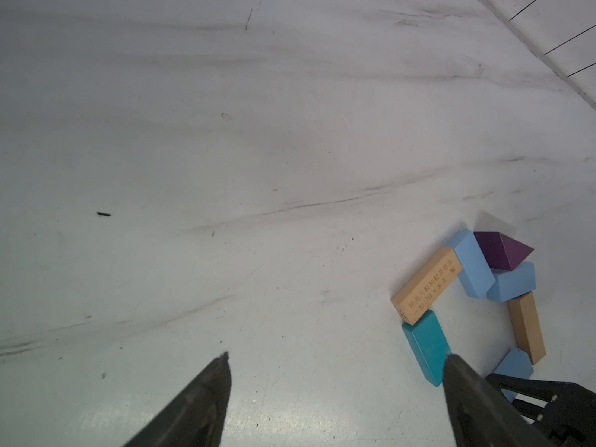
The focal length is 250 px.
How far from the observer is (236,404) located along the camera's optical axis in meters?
0.180

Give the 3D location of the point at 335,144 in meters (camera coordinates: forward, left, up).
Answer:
(0.238, -0.037, 0.071)

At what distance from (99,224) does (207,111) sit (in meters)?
0.109

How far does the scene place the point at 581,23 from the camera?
0.990 feet

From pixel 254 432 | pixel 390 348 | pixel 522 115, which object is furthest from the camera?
pixel 522 115

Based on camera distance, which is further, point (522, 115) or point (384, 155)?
point (522, 115)

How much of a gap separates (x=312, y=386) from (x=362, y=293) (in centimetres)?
8.3

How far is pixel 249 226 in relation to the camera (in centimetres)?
21.3

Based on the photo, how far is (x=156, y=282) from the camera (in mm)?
195

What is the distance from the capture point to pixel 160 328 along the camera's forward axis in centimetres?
17.0

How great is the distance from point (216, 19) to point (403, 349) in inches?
12.65

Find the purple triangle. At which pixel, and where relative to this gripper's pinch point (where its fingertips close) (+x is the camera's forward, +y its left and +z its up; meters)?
(502,249), offset (0.163, -0.219, 0.023)

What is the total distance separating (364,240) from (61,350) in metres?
0.224

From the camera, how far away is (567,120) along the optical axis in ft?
1.073

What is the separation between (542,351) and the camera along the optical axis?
261mm

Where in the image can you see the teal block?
(427,354)

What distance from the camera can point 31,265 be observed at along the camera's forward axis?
18.5cm

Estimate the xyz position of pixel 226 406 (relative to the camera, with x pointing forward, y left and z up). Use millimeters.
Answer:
(108, 29, -71)

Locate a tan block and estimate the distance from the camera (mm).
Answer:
(427, 285), 226 mm
